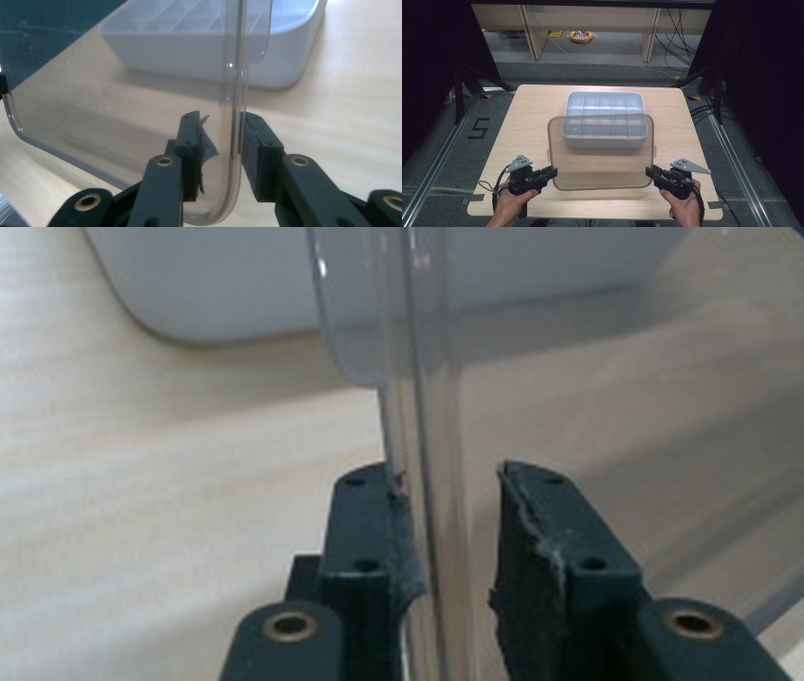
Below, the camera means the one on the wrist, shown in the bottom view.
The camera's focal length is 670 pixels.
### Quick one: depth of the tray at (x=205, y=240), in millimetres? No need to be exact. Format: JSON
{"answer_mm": 207}

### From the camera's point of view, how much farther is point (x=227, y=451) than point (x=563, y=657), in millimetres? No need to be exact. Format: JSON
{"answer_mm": 141}

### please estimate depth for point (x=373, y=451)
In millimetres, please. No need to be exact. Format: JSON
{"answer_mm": 242}

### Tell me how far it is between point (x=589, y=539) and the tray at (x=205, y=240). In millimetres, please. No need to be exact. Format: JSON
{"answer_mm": 167}

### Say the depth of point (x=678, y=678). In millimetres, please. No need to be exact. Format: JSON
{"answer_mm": 63}

